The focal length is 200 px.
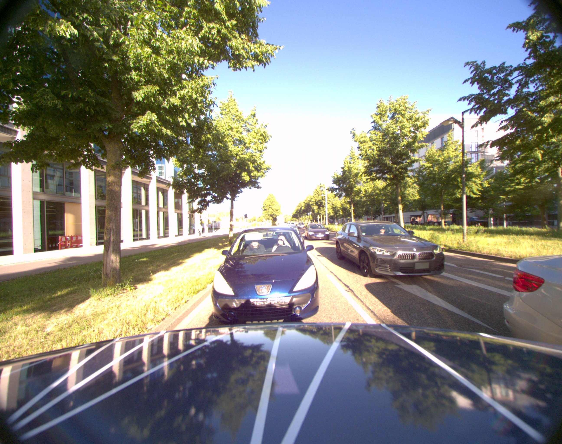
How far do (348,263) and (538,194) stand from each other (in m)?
29.8

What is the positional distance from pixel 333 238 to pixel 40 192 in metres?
23.4

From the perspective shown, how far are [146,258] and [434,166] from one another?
3075 cm

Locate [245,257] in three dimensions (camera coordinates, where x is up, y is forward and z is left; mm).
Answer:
(-769, 4558, 833)

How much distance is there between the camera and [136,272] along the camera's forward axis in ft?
23.4

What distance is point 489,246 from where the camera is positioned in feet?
30.1

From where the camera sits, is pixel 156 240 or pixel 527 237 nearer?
pixel 527 237

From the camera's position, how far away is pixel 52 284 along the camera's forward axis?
19.4ft

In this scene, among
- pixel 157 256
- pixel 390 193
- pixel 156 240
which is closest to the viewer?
pixel 157 256

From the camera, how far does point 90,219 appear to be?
14881 mm

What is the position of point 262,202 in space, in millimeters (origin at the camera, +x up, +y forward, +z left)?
(5857, 53011, 5263)

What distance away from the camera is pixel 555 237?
12651mm

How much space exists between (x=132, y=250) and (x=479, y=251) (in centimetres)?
1926

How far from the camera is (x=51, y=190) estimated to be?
1441 centimetres

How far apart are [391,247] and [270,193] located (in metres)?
50.6

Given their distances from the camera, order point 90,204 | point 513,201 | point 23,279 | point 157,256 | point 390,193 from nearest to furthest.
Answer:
point 23,279 → point 157,256 → point 90,204 → point 513,201 → point 390,193

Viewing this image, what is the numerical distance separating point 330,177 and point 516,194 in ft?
74.5

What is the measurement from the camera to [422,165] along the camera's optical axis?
80.3ft

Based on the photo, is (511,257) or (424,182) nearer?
(511,257)

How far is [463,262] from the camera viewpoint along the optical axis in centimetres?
734

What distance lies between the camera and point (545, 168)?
14.8 meters

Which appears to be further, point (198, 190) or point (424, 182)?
point (424, 182)

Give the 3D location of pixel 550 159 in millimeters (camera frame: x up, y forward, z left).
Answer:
(4542, 13791, -18754)
